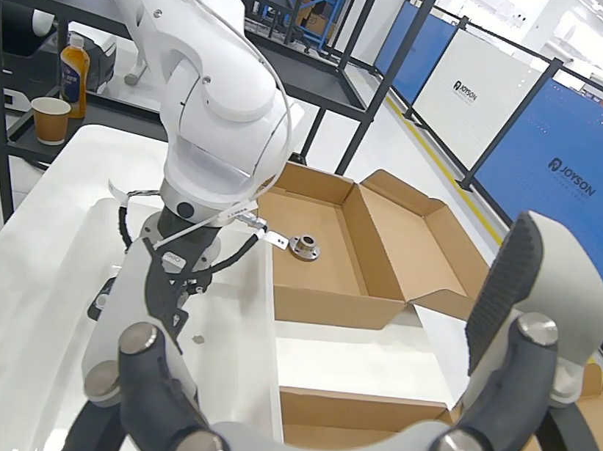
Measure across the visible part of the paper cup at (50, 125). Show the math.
Physical size ~ 9.9 cm
Edges: (50, 97), (50, 144)
Size in the image = 144 - 97 = 47 px
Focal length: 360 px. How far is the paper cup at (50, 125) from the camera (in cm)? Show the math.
Depth = focal length * physical size / size in the image = 360 * 9.9 / 47 = 75.8 cm
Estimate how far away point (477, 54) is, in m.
2.644
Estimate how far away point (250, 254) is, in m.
0.453
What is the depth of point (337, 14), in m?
2.478
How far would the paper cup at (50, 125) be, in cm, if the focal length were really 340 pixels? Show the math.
Depth = focal length * physical size / size in the image = 340 * 9.9 / 47 = 71.6 cm
